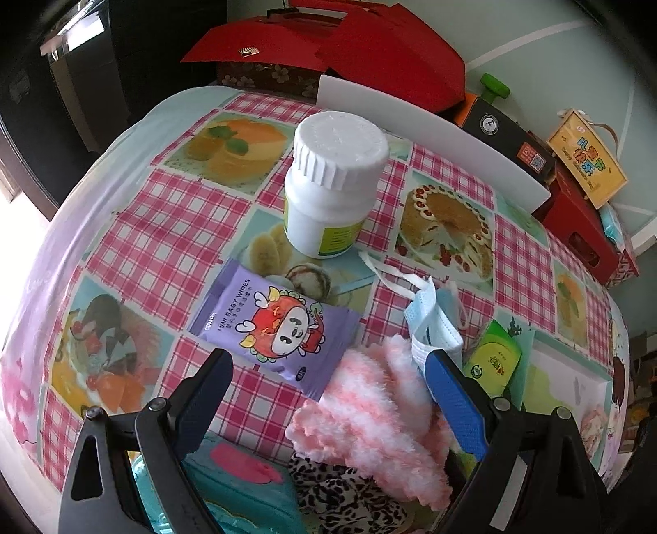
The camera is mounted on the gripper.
viewer distance to the surface at 466,410:
3 in
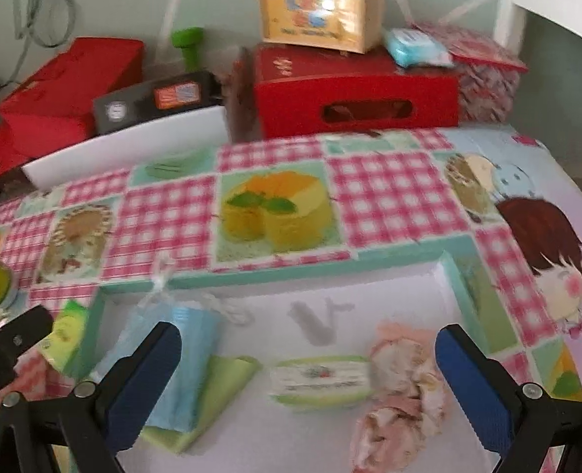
viewer distance to the surface at 379,262:
9 in
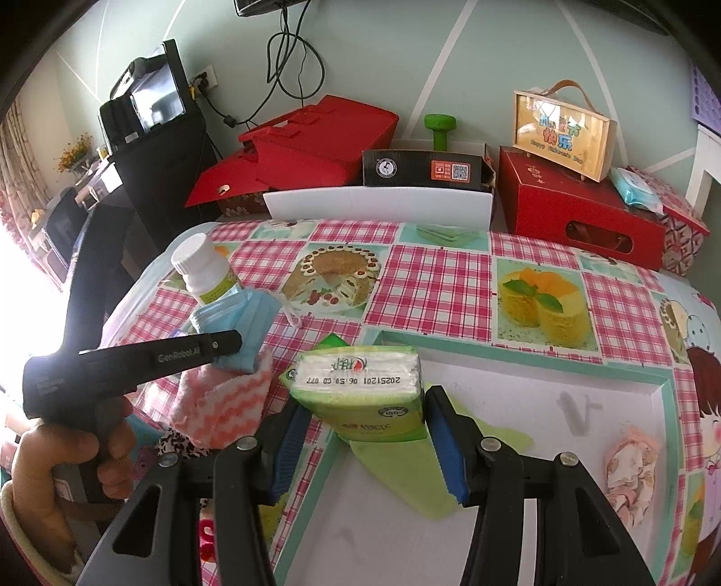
viewer distance to the surface at 440,403:
4 in
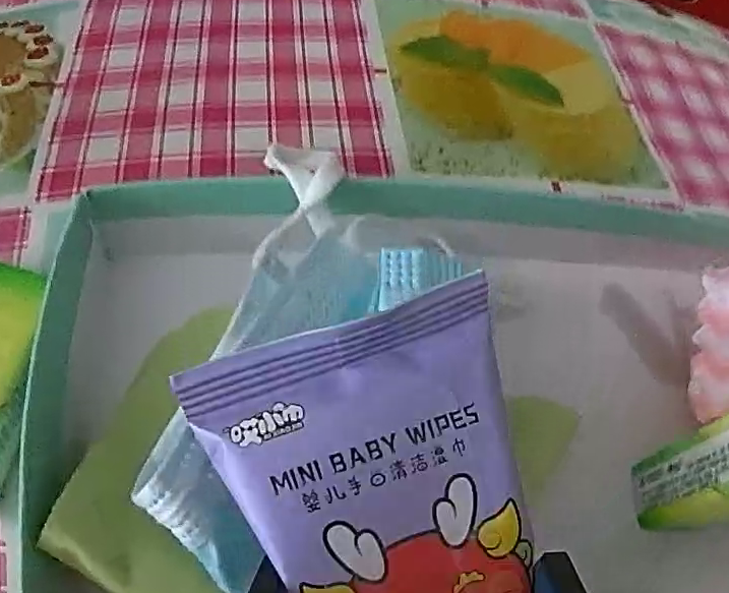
viewer distance to the surface at 545,325:
7 in
